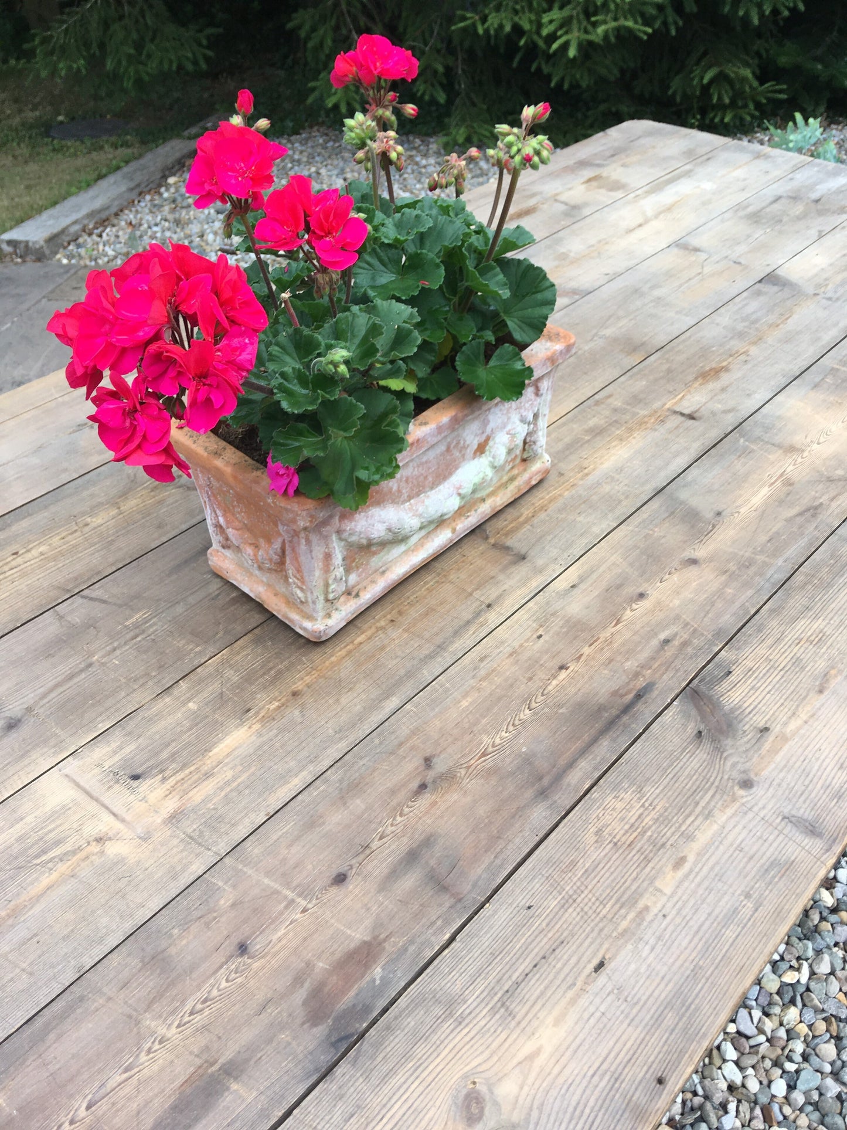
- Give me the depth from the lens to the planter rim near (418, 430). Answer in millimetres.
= 1158
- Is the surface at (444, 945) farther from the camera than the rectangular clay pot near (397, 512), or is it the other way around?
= rectangular clay pot near (397, 512)
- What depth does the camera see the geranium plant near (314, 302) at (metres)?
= 1.107
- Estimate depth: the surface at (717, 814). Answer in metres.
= 1.100
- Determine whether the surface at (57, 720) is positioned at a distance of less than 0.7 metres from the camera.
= no
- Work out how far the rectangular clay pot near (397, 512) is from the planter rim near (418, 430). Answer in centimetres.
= 8.3
